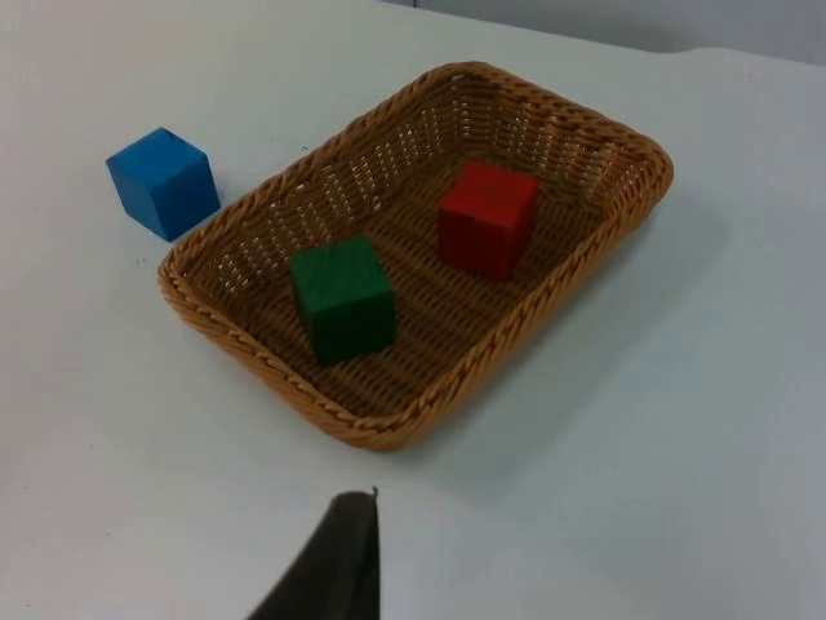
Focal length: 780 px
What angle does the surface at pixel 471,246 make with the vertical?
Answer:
1 deg
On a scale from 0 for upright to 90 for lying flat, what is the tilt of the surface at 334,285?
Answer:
89 deg
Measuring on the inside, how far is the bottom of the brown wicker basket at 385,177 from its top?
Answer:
0.055 m
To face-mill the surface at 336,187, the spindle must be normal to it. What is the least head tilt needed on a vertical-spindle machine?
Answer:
73 deg
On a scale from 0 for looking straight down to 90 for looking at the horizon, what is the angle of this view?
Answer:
41 deg
